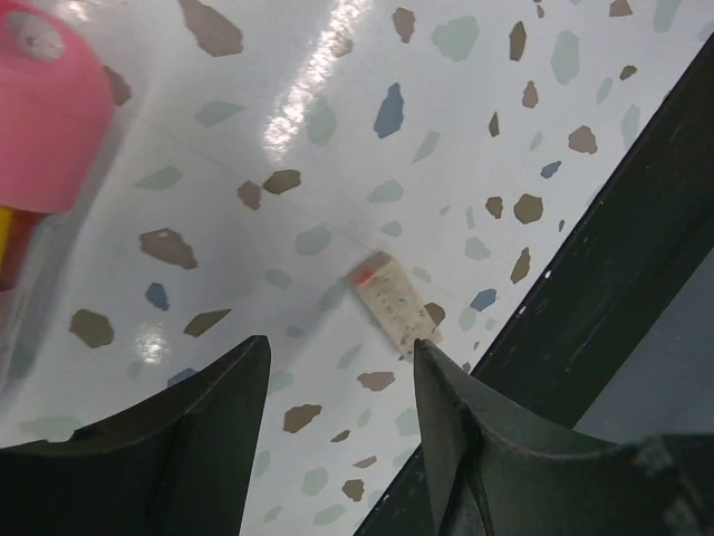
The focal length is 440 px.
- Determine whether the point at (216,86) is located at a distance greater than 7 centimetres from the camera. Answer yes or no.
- yes
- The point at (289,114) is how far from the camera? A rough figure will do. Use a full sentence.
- In this image, the depth of the point at (289,114) is roughly 15 centimetres.
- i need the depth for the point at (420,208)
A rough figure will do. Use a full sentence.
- From the lens, the point at (420,208) is about 19 centimetres away.
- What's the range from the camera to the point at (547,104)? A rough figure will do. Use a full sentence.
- Relative to the camera, the point at (547,104) sits at a depth of 19 centimetres.
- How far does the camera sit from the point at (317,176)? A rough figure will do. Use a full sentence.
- The estimated depth of the point at (317,176) from the camera is 16 centimetres.
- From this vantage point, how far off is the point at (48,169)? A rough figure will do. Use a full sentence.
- The distance from the camera to the point at (48,169) comes out to 10 centimetres.
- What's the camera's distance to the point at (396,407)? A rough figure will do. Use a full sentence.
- The range from the camera to the point at (396,407) is 23 centimetres.
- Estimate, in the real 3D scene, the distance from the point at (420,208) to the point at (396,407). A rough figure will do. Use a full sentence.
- A string stretched from the point at (420,208) to the point at (396,407) would measure 11 centimetres.
